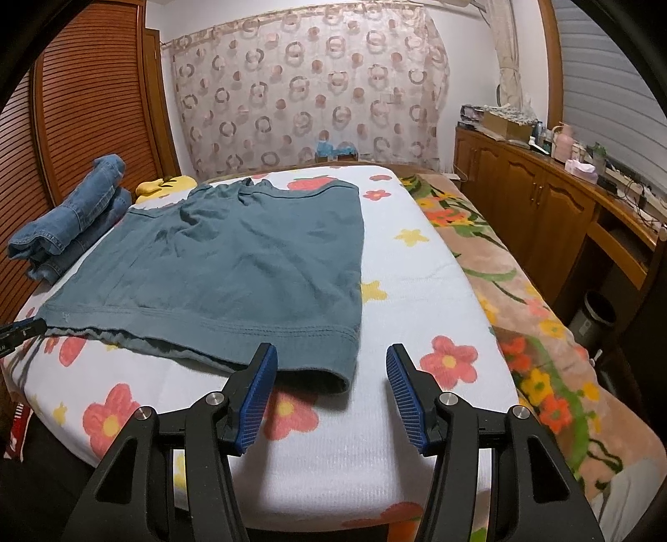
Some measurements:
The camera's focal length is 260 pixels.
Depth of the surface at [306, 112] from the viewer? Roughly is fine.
About 173 cm
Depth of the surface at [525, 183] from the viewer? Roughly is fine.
About 106 cm
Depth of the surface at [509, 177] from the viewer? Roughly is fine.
About 119 cm
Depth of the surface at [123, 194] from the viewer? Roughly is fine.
About 38 cm
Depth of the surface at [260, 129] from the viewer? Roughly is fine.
About 181 cm
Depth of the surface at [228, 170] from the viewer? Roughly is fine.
About 204 cm
